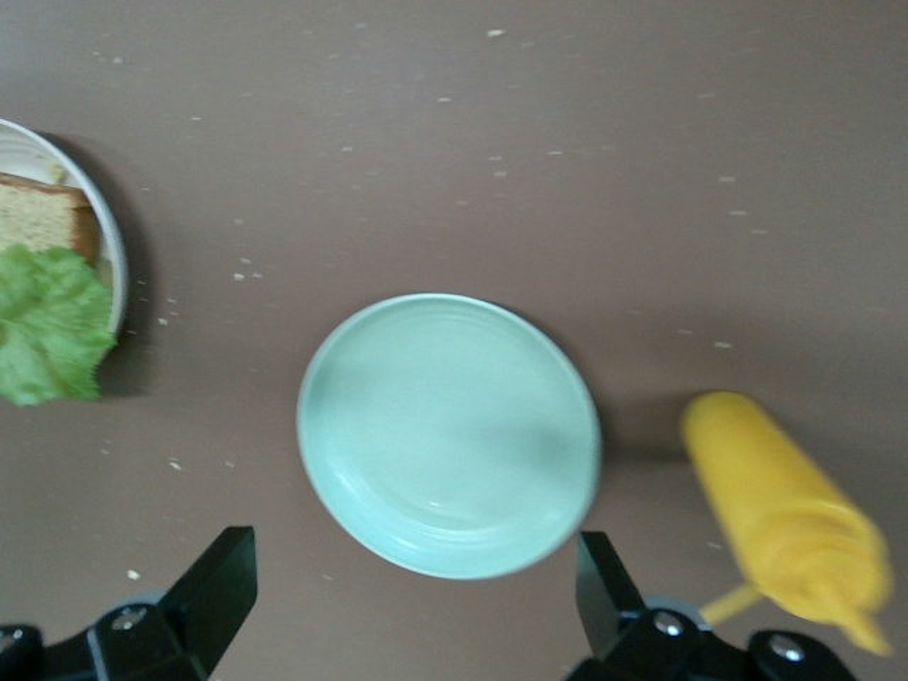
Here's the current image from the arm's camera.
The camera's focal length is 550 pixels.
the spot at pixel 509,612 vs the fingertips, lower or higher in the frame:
Lower.
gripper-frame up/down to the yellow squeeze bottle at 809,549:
1.9 centimeters down.
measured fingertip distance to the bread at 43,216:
38.8 centimeters.
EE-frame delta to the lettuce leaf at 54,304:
27.3 centimeters to the left, 6.1 centimeters up and 23.4 centimeters forward.
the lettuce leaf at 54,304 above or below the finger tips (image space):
Above.
